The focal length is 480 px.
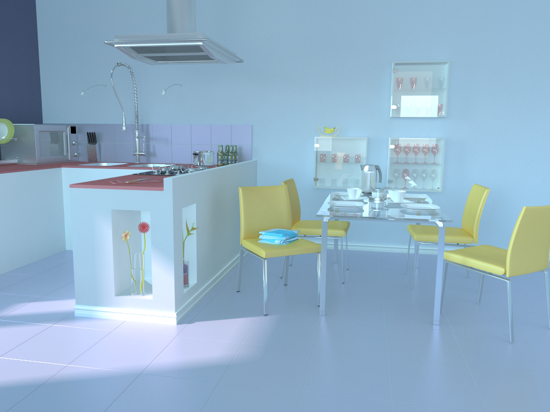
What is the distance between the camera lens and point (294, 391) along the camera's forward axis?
193cm

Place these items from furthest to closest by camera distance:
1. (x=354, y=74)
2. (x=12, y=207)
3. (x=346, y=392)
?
(x=354, y=74)
(x=12, y=207)
(x=346, y=392)

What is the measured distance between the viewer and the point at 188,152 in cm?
450

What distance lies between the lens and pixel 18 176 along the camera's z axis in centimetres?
362

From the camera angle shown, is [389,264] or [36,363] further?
[389,264]

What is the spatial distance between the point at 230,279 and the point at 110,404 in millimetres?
1646

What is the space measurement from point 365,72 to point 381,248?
1.56m

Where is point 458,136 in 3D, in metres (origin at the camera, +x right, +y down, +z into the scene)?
(1.56, -0.59, 4.05)

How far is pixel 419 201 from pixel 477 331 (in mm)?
993

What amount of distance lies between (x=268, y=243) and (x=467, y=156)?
215 cm

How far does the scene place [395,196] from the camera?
3.11m

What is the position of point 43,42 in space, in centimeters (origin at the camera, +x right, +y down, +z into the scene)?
(-225, -160, 464)

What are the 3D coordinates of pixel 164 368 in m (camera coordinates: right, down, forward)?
(-0.49, 0.72, 2.11)

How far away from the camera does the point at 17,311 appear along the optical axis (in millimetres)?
2756

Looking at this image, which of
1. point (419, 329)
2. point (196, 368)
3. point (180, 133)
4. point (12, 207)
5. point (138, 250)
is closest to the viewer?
point (196, 368)

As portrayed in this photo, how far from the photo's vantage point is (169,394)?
1.90 meters

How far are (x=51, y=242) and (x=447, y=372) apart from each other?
3.31m

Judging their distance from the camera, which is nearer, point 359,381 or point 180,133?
point 359,381

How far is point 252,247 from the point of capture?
9.39ft

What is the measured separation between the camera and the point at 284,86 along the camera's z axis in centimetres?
426

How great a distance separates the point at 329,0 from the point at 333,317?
276 cm

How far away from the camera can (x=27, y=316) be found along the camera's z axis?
2.69 meters

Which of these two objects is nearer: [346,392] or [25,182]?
[346,392]
